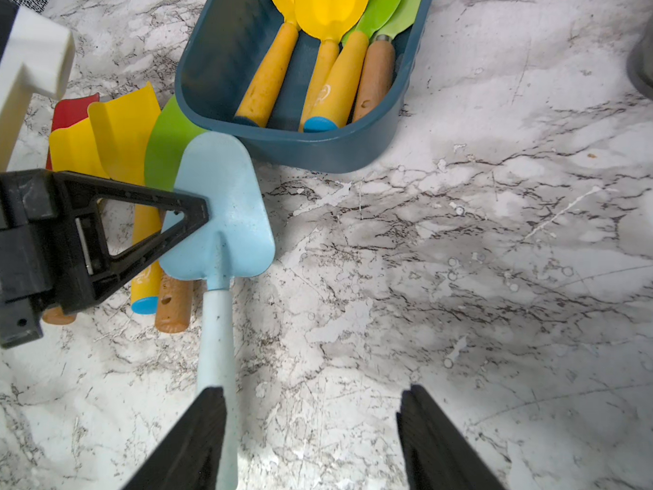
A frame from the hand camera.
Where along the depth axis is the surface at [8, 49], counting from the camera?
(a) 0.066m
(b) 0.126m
(b)
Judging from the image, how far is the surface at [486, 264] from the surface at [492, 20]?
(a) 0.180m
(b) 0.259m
(a)
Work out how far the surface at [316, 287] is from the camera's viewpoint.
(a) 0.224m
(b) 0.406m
(a)
